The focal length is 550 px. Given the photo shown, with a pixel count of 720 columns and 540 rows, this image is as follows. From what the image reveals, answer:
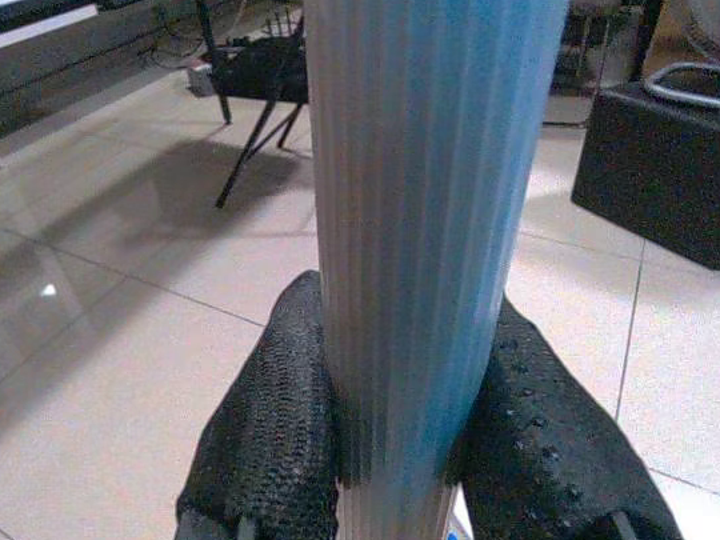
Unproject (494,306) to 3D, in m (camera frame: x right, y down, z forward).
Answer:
(0.015, 0.004, 0.064)

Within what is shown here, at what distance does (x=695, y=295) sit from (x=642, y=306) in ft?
0.403

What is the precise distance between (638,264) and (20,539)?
129.7 cm

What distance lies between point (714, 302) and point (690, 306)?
0.054 m

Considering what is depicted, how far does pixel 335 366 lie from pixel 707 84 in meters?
1.427

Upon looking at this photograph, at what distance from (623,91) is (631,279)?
17.07 inches

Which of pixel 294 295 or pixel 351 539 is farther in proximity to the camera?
pixel 351 539

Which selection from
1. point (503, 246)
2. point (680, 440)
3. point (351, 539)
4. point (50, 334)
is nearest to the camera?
point (503, 246)

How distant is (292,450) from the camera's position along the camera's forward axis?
0.191 ft

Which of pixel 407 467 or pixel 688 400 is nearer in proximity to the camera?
pixel 407 467

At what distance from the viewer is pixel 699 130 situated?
112.8 centimetres

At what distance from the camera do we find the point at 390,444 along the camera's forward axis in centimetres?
7.1

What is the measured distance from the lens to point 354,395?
0.069 meters

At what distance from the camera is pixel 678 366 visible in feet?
3.396

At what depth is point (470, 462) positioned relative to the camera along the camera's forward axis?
73 millimetres

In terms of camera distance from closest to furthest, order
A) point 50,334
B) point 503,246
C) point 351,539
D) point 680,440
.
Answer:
point 503,246, point 351,539, point 680,440, point 50,334

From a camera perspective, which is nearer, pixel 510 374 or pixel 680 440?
pixel 510 374

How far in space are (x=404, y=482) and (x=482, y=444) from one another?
14mm

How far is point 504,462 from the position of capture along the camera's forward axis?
0.063 metres

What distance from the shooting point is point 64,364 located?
109.2 centimetres

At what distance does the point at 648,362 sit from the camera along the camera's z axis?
1.044 m

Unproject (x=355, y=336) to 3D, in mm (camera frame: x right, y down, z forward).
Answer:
(-1, 8, 63)

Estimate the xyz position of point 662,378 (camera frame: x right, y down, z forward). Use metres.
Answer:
(0.554, 0.198, 1.020)
